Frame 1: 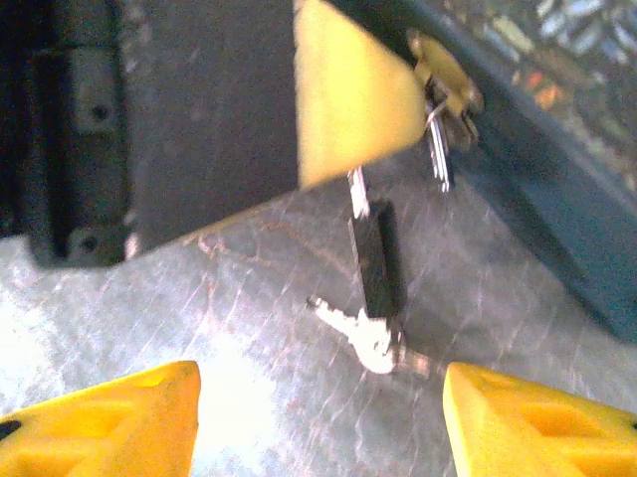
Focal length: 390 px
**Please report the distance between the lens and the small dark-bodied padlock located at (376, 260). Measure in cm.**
about 10.2 cm

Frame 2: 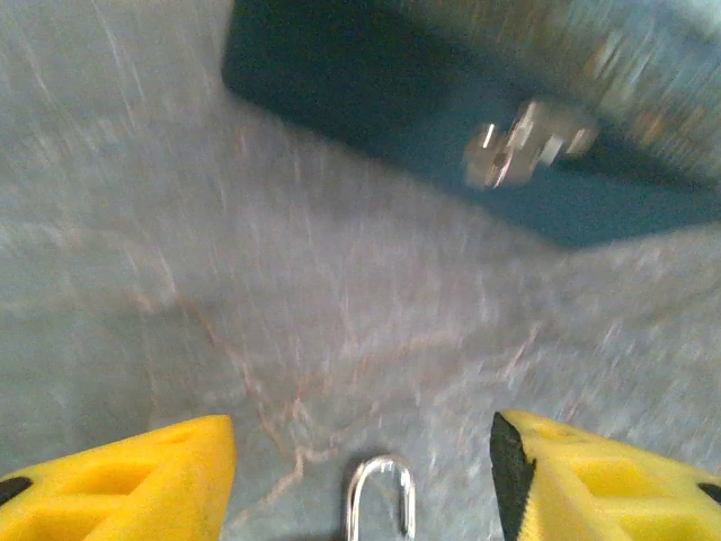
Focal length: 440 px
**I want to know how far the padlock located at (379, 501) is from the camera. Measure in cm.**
about 15.1 cm

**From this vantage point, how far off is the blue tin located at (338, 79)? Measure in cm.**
about 12.0 cm

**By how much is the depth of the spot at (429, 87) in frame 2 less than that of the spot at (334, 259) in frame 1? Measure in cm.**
3.3 cm

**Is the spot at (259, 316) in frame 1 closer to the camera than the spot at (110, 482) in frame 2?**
no

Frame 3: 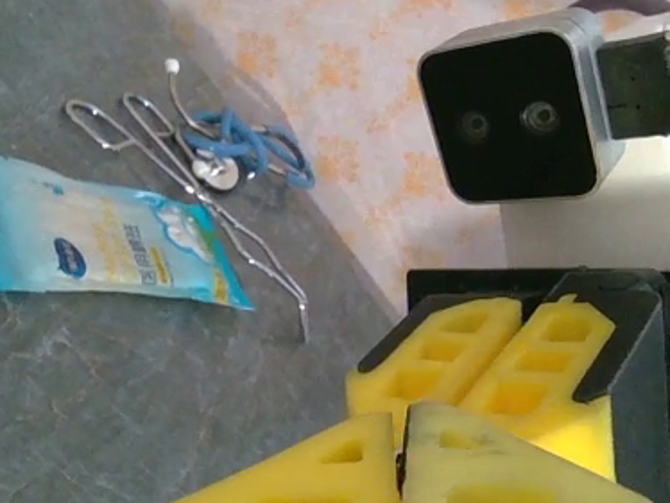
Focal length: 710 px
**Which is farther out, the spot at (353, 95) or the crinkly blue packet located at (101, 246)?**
the spot at (353, 95)

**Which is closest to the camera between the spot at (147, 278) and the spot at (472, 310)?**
the spot at (472, 310)

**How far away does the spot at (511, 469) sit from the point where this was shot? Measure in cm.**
about 7.3 cm

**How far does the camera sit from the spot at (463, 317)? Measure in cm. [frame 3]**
about 15.5 cm

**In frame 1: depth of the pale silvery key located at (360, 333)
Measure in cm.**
about 13.8 cm

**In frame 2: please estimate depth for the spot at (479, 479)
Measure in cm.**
about 16.5 cm

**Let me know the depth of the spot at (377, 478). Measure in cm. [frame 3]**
about 7.3 cm

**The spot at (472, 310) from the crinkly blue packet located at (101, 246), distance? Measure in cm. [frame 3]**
about 29.0 cm

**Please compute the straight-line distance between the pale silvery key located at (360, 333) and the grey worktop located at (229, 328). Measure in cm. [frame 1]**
about 5.2 cm

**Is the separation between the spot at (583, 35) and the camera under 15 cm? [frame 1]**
yes

